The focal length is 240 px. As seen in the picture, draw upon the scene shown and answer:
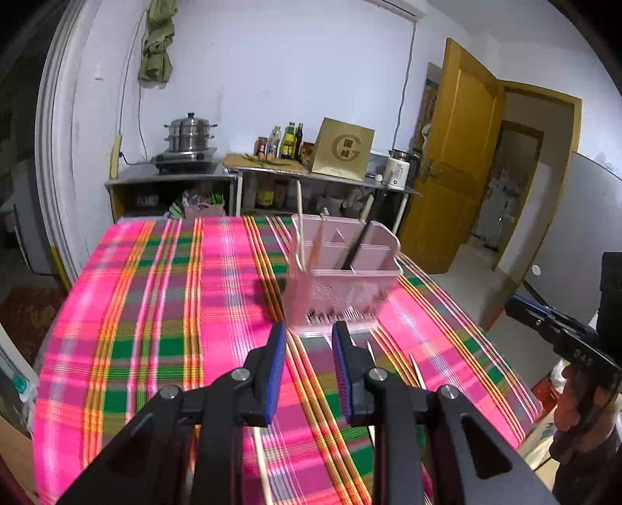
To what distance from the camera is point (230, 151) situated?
138.7 centimetres

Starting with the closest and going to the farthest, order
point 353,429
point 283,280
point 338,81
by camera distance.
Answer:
point 353,429, point 283,280, point 338,81

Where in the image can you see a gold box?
[342, 152]

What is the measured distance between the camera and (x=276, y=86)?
47.47 inches

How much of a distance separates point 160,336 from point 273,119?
4.911ft

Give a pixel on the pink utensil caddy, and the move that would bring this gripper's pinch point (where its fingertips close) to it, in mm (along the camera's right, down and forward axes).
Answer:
(342, 272), offset (42, -28, 153)

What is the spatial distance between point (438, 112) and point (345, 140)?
749 millimetres

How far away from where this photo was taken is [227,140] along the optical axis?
52.69 inches

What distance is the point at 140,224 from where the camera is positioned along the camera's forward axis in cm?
50.2

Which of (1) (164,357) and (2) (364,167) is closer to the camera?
(1) (164,357)

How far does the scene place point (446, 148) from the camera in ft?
4.28

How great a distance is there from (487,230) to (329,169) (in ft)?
11.27

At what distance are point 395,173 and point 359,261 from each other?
1.18 metres

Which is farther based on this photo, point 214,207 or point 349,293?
point 214,207

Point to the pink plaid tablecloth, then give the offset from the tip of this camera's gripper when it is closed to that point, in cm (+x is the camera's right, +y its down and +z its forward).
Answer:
(163, 311), offset (-21.5, 3.2, 17.8)

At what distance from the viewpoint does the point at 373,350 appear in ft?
1.06

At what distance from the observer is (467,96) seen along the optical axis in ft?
3.54

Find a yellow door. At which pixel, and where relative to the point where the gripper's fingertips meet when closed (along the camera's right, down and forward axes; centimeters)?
(447,155), offset (98.9, -81.8, 121.0)

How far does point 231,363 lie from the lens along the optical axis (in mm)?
268

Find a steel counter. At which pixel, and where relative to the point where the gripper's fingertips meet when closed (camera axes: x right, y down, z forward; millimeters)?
(139, 173), offset (-883, -531, 831)

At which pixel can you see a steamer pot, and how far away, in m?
[191, 134], 1.003 m

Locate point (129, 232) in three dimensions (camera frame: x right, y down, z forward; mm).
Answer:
(-434, -83, 461)

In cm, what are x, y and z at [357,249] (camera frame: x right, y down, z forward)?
(6.6, -2.2, 31.2)
